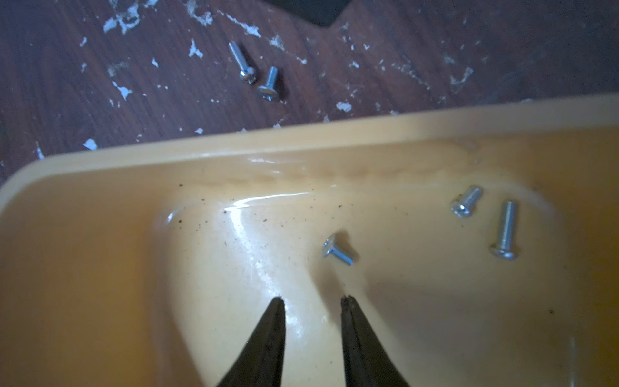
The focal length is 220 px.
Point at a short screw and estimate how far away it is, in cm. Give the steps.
Position in the image: (463, 206)
Endpoints: (457, 215), (474, 186)
Apparent size = √((474 − 457)² + (215 − 186)²) = 34 px
Physical size ≈ 1.5 cm
Depth = focal length × physical size ÷ apparent size = 220 × 1.5 ÷ 34 = 9.7 cm
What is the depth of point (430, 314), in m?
0.107
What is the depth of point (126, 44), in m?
0.138
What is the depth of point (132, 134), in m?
0.140
